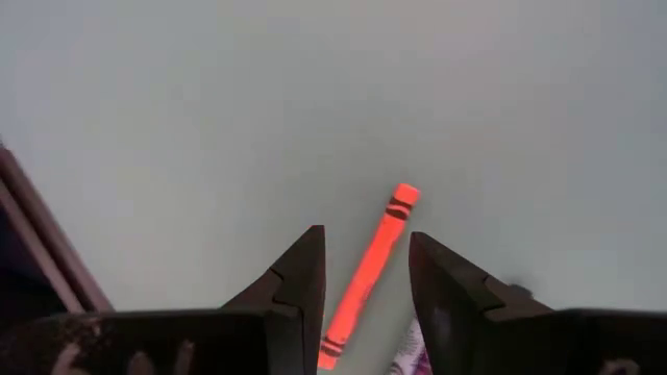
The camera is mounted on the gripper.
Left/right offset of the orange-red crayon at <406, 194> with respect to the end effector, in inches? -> 0.6 to the right
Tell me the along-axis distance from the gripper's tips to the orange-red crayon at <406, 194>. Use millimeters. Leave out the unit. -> 22
